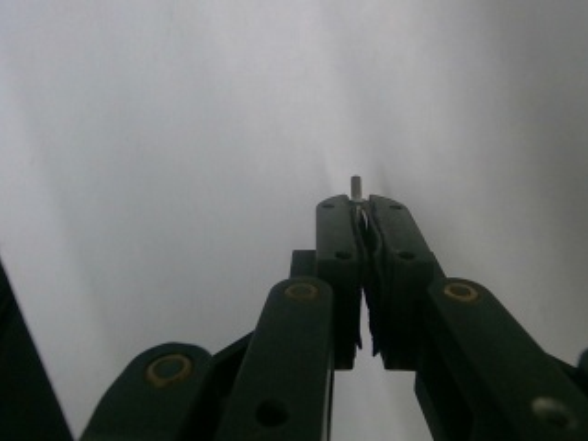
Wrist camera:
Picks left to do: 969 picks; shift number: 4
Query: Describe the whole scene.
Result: A black robotic gripper with brass-coloured rings at its joints reaches in from the bottom of the view. A small silvery metal piece sticks out at its fingertips. Behind it is a plain pale grey or white surface, with a dark area at the lower left.
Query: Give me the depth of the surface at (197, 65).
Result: 14.1 cm
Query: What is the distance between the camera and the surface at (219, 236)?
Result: 14.6 cm
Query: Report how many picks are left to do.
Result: There are 969 picks left to do.
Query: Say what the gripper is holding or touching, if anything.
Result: It appears to be holding a small, thin, silvery metal piece at its fingertips.
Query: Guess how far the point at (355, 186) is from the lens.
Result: 13.4 cm
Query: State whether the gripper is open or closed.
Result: Nearly fully closed
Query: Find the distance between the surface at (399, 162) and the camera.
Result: 13.1 cm
